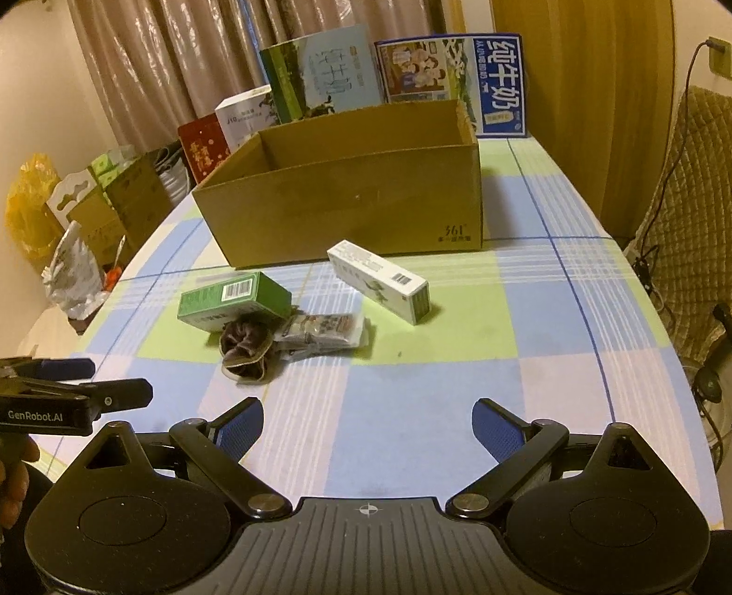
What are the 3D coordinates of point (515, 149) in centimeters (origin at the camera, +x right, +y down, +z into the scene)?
(27.6, -27.8, 56.8)

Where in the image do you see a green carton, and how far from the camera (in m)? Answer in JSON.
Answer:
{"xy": [233, 297], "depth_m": 0.302}

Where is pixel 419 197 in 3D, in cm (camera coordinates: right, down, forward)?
(5.4, -10.2, 34.4)

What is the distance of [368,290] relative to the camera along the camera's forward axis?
0.353 m

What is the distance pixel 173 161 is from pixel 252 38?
681 millimetres

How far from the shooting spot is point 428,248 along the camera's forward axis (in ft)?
1.281

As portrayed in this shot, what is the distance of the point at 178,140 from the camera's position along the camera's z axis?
4.780ft

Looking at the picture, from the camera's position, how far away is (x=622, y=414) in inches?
8.09

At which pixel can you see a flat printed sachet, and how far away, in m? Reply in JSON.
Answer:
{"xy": [322, 332], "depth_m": 0.305}

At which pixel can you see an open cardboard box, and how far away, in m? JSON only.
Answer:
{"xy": [350, 200], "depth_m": 0.358}

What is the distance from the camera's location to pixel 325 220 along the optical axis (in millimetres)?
381

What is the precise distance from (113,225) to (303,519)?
1.393 metres

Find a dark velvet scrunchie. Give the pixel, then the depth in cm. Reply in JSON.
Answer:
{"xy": [245, 347], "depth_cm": 29.1}

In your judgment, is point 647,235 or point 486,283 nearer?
point 486,283

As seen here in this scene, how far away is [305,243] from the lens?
1.348ft

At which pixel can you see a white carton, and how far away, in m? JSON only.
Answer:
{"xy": [378, 280], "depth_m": 0.323}

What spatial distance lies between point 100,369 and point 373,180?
42.5cm

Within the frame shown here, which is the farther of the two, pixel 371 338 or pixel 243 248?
pixel 243 248

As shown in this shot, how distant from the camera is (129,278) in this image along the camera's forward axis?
0.531 m

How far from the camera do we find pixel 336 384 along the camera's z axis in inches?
11.47

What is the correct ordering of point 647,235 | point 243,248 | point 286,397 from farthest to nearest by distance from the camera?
point 647,235 → point 243,248 → point 286,397

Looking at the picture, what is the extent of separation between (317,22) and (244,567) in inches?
65.41
